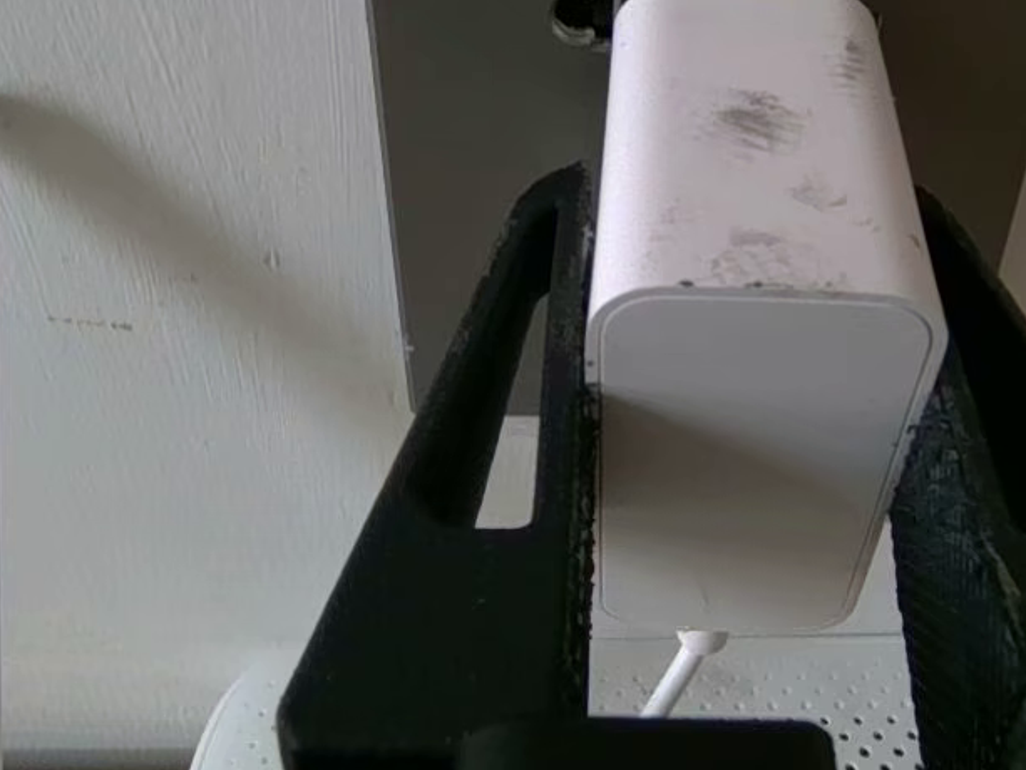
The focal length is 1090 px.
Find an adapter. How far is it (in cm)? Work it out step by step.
Position in the image: (759, 303)
Opposite edges: (586, 337), (946, 337)
Size in the image = 946 - 586 = 360 px
Physical size ≈ 3.1 cm
Distance = focal length · physical size / size in the image = 1090 · 3.1 / 360 = 9.4 cm
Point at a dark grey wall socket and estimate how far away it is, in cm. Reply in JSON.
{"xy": [464, 56], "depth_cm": 13.6}
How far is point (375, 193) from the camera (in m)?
0.16
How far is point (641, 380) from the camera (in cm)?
9.7
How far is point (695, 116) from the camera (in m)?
0.11
